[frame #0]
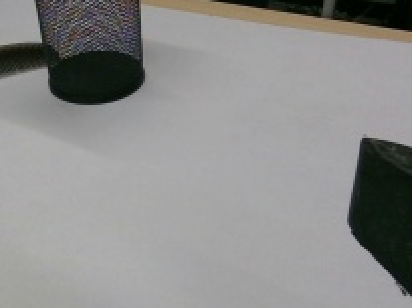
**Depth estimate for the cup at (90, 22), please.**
The depth of the cup at (90, 22) is 290 mm.

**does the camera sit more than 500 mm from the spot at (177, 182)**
No

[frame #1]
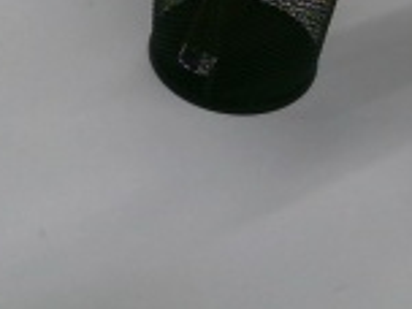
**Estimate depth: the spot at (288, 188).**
The depth of the spot at (288, 188) is 246 mm.

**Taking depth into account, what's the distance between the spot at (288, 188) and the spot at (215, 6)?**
A straight line from the spot at (288, 188) to the spot at (215, 6) would be 80 mm long.

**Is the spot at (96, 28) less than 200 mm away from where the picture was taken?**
No

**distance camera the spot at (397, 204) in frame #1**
The picture puts the spot at (397, 204) in frame #1 at a depth of 246 mm.

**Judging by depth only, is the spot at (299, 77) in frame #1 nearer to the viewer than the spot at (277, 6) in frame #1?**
No

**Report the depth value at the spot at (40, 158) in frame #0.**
By my estimate, the spot at (40, 158) in frame #0 is 277 mm from the camera.

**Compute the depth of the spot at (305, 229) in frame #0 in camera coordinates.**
The camera is separated from the spot at (305, 229) in frame #0 by 245 mm.

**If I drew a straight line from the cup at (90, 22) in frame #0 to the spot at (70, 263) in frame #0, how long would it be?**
From the cup at (90, 22) in frame #0 to the spot at (70, 263) in frame #0 it is 167 mm.

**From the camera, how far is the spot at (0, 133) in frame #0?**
The camera is separated from the spot at (0, 133) in frame #0 by 297 mm.

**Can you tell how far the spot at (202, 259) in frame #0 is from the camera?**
The camera is separated from the spot at (202, 259) in frame #0 by 225 mm.

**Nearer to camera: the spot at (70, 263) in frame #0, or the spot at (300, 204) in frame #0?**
Out of the spot at (70, 263) in frame #0 and the spot at (300, 204) in frame #0, closest to the camera is the spot at (70, 263) in frame #0.

